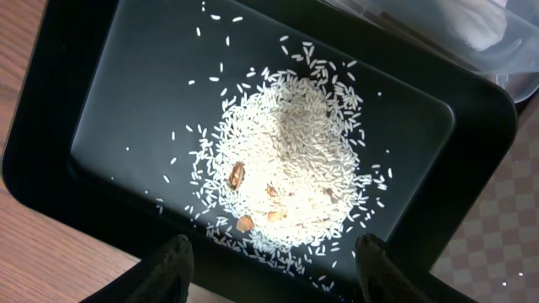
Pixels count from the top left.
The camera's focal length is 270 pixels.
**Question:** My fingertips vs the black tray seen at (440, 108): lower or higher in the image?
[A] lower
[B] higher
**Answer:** A

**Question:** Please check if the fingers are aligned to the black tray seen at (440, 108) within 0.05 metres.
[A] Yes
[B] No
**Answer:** B

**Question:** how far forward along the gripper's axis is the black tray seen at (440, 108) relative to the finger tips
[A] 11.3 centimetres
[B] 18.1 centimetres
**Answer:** A

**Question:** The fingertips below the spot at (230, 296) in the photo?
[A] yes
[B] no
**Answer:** B

